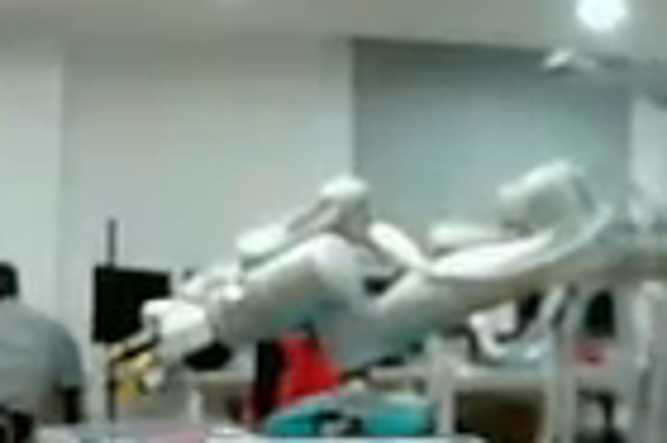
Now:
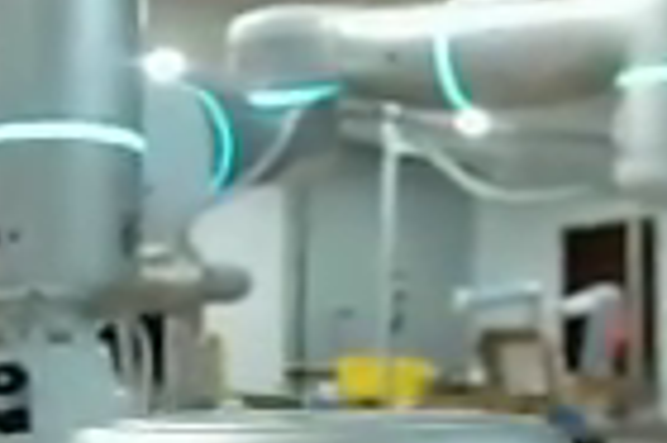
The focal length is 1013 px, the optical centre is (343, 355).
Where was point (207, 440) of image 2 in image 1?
moved
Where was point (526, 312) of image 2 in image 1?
out of view
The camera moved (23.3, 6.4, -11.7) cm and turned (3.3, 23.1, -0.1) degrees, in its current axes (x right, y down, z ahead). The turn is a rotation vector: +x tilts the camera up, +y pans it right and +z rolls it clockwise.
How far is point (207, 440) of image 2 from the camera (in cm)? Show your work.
Same point in image 1: it moved, so can't triangulate
Depth by eye ~ 7.7 cm
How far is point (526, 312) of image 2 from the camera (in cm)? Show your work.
Same point in image 1: out of view, so can't triangulate
Depth by eye ~ 501.4 cm
